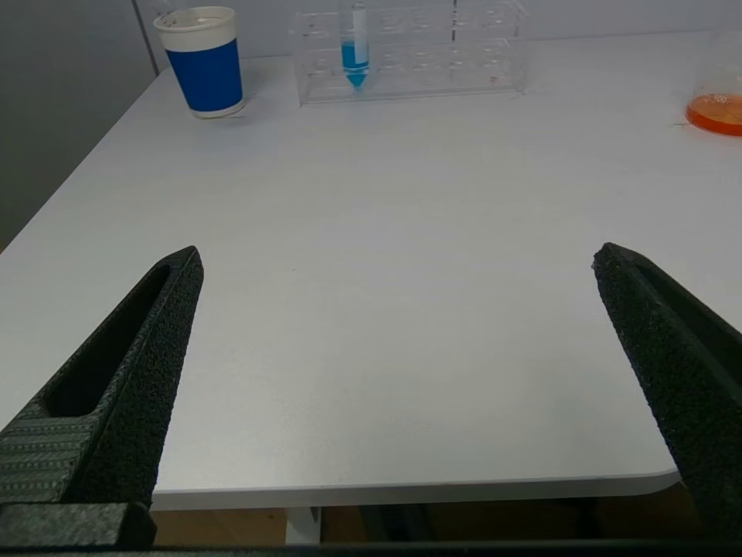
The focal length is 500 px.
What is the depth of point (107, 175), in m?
0.442
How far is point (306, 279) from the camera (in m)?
0.317
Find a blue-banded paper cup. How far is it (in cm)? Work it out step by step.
Location: (196, 29)
Edges: (171, 66), (238, 59)
Span in pixels = √((238 − 171)² + (66 − 59)²) = 67 px
Actual span ≈ 6.5 cm
Distance = focal length × actual span / span in pixels = 500 × 6.5 / 67 = 48.5 cm
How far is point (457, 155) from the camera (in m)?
0.422
